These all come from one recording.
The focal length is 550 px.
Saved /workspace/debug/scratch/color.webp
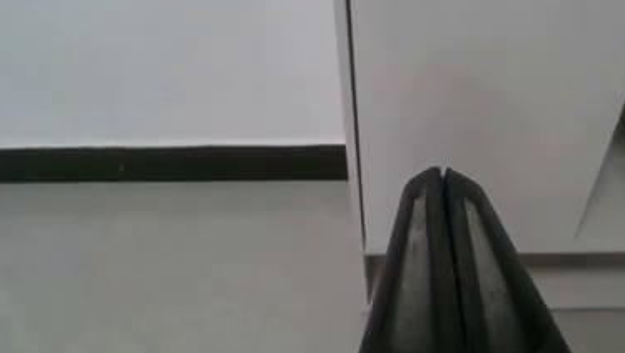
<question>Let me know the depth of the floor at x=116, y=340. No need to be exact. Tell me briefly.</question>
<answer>Estimated at 69 cm.</answer>
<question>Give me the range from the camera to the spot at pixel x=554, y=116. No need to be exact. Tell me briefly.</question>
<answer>Looks like 43 cm.</answer>
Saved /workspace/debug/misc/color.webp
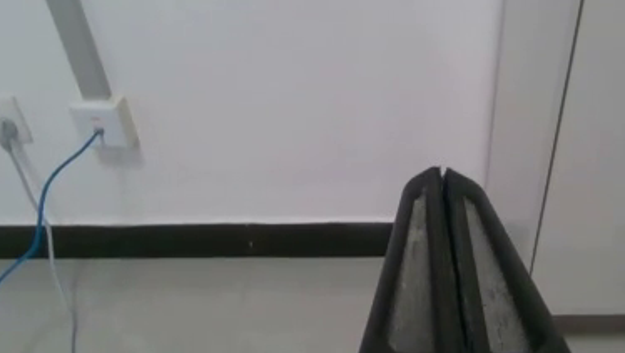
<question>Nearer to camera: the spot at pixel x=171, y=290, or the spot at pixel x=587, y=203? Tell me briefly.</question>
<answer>Going with the spot at pixel x=587, y=203.</answer>
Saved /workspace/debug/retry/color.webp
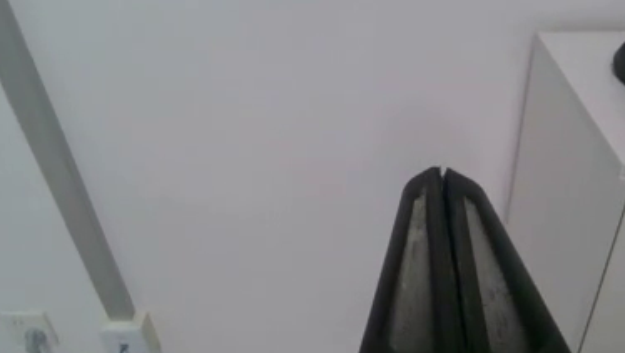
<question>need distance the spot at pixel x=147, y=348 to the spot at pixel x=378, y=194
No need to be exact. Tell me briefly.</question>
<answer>Somewhere around 42 cm.</answer>
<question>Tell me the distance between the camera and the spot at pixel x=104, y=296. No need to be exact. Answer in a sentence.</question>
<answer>That's 76 cm.</answer>
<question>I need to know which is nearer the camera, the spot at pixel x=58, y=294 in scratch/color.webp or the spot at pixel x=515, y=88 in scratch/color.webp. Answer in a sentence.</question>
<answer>The closer one is the spot at pixel x=515, y=88 in scratch/color.webp.</answer>
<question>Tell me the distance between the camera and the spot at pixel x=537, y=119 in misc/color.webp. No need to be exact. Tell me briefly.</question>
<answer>Depth: 49 cm.</answer>
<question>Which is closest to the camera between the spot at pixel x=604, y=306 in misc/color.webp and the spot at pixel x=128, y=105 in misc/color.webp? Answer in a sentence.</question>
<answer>The spot at pixel x=604, y=306 in misc/color.webp is the nearer one.</answer>
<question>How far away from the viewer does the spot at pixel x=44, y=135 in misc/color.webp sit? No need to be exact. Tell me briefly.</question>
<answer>Approximately 81 cm.</answer>
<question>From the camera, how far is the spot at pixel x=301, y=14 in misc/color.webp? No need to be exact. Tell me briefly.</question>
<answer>68 cm from the camera.</answer>
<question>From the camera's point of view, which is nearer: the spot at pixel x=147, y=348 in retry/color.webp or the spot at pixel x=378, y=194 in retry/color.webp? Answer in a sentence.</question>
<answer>It's the spot at pixel x=378, y=194 in retry/color.webp.</answer>
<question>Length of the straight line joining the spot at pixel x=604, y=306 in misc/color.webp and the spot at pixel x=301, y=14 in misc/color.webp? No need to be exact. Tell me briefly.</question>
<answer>Around 50 cm, point to point.</answer>
